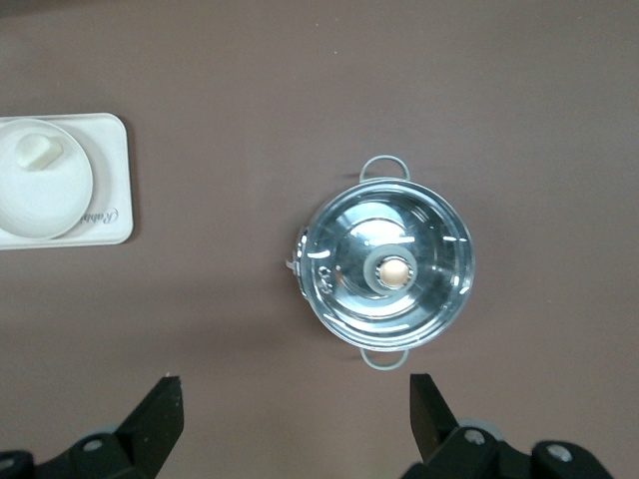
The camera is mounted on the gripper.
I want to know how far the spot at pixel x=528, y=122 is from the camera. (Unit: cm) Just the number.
65.5
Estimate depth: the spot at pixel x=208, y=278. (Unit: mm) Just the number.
669
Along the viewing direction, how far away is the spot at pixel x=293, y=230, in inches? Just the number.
26.2
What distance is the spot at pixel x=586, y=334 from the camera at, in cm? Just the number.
67.6
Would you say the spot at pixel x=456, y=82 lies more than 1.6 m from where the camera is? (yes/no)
no
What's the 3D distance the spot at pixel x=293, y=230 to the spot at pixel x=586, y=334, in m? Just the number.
0.549
